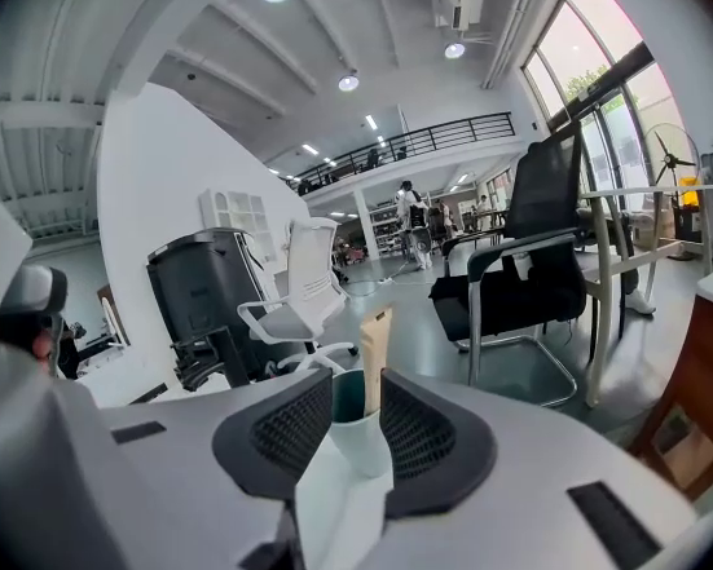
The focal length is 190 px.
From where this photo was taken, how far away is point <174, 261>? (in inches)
34.6
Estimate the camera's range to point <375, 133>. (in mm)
4956
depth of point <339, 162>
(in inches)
222.9
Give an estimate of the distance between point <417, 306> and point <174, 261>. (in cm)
195.5
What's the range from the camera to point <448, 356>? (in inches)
40.7
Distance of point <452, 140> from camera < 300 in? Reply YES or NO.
YES
